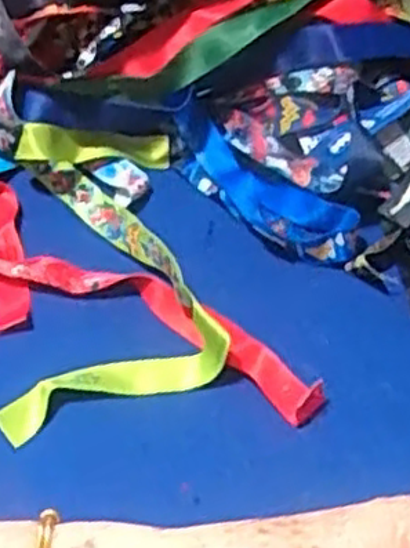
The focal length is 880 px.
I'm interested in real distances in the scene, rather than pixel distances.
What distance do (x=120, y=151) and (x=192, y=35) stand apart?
0.077 metres

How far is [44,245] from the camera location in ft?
1.624

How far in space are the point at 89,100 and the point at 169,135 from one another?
60 mm

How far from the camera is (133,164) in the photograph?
51.7 centimetres

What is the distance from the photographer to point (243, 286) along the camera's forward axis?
0.478 metres

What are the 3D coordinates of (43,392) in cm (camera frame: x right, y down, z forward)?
(-7.9, 5.8, 42.7)

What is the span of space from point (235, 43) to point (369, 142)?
0.293 feet

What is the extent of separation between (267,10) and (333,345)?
18.6 centimetres

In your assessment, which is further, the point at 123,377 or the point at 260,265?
the point at 260,265

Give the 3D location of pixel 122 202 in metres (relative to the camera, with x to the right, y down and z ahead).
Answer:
(-0.047, -0.041, 0.501)

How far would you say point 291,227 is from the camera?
0.495m

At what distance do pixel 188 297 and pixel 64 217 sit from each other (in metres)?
0.113

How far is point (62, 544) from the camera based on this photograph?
29.4cm

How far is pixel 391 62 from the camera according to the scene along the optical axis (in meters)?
0.511

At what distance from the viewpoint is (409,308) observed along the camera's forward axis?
47.0 centimetres

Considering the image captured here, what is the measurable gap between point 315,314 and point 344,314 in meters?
0.015

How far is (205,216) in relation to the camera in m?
0.505

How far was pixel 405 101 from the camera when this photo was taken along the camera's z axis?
0.498 metres

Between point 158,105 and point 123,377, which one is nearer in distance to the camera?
point 123,377

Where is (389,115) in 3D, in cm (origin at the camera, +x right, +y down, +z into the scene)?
(10.0, -8.7, 49.9)
